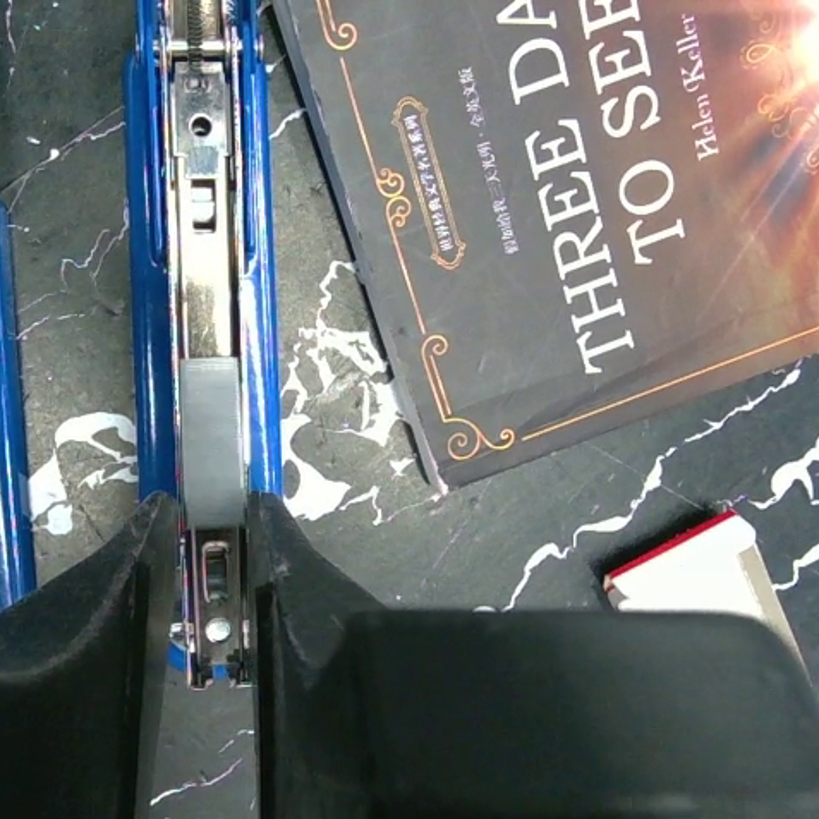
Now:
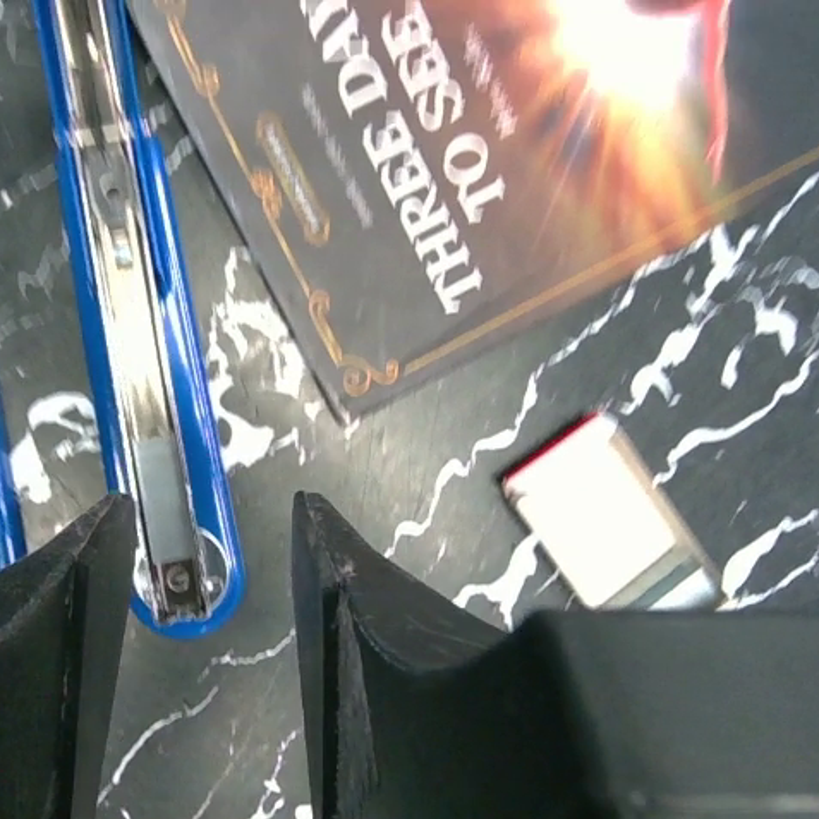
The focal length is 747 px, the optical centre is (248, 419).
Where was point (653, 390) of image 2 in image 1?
[796, 487]
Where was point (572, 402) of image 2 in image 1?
[700, 490]
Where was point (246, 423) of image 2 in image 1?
[318, 472]
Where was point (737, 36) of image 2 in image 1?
out of view
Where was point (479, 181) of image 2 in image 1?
[657, 216]
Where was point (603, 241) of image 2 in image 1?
[789, 311]
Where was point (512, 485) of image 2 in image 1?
[614, 581]
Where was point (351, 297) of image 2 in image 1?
[474, 341]
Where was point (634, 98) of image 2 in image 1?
out of view
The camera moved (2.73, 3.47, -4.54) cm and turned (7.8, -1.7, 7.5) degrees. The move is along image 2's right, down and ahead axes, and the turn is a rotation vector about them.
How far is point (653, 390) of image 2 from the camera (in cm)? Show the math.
In image 1: (796, 487)
Lens distortion: small
Corrected for the turn = (796, 487) rotated by (-7.8, 1.7, -7.5) degrees = (851, 517)
Shift in x = 851 − 653 = 198 px
Pixels from centre = 851 − 248 = 603 px
Depth = (focal length × move right − pixels from centre × move ahead) ÷ shift = (747 × 2.73 − 603 × (-4.54)) ÷ 198 = (2039.31 − (-2737.62)) ÷ 198 = 4776.93 ÷ 198 = 24.1 cm
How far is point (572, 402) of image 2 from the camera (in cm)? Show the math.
In image 1: (700, 490)
Lens distortion: small
Corrected for the turn = (700, 490) rotated by (-7.8, 1.7, -7.5) degrees = (751, 533)
Shift in x = 751 − 572 = 179 px
Pixels from centre = 751 − 248 = 503 px
Depth = (focal length × move right − pixels from centre × move ahead) ÷ shift = (747 × 2.73 − 503 × (-4.54)) ÷ 179 = (2039.31 − (-2283.62)) ÷ 179 = 4322.93 ÷ 179 = 24.2 cm
